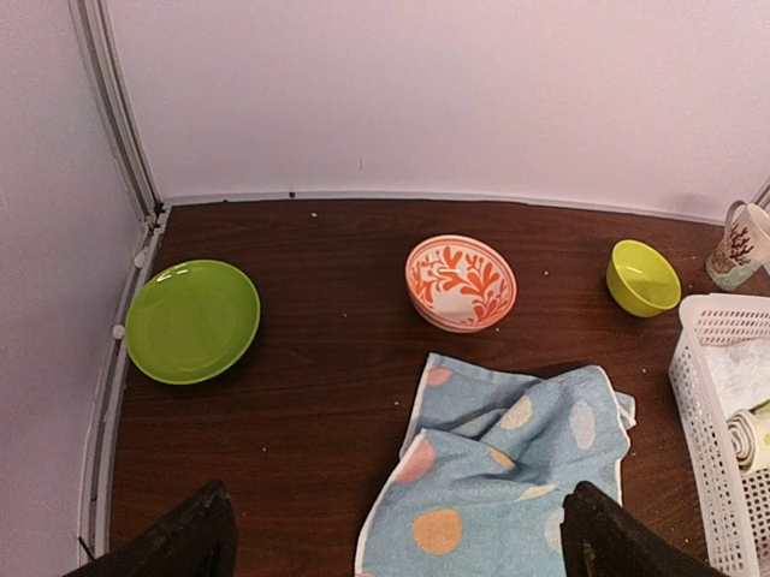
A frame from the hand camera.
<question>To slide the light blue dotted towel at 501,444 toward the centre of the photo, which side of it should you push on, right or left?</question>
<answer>Right.</answer>
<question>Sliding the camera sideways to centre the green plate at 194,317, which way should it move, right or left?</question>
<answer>Left.</answer>
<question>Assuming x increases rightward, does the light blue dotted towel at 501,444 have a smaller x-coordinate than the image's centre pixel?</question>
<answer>No.</answer>
